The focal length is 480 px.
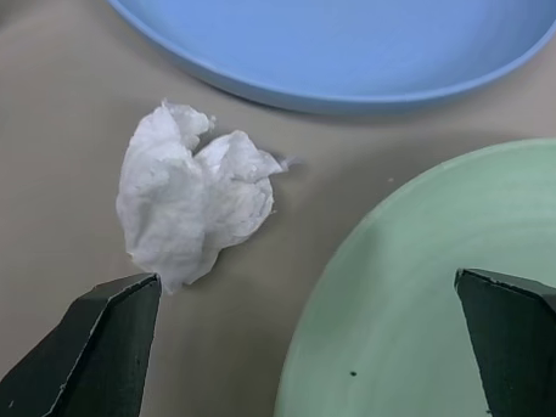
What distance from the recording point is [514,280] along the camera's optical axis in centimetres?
9.1

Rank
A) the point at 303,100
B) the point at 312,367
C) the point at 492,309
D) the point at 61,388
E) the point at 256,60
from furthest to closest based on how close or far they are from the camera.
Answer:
the point at 256,60, the point at 303,100, the point at 312,367, the point at 492,309, the point at 61,388

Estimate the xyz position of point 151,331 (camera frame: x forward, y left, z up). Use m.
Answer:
(0.096, 0.026, -0.025)

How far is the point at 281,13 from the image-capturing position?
0.197m

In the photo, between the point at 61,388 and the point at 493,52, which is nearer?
the point at 61,388

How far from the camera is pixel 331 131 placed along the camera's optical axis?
0.579ft

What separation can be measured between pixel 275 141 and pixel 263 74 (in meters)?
0.027

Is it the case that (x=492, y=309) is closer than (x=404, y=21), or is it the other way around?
(x=492, y=309)

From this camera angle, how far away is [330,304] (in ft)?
0.423

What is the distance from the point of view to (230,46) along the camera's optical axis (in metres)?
0.182

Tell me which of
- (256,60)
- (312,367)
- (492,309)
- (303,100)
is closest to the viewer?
(492,309)

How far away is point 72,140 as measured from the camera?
0.515 feet

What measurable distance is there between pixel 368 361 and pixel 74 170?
107mm

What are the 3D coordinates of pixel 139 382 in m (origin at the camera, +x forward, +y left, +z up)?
(0.086, 0.026, -0.032)

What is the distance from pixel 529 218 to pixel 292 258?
0.077m

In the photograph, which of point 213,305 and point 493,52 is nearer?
point 213,305

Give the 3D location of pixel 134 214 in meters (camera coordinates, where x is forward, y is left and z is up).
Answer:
(0.120, 0.036, -0.002)

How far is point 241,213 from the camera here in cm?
13.8

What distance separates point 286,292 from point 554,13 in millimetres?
148

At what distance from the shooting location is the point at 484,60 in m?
0.192

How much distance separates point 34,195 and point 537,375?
0.456 ft

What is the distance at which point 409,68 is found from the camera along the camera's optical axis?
19.2cm

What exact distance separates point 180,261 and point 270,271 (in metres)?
0.032
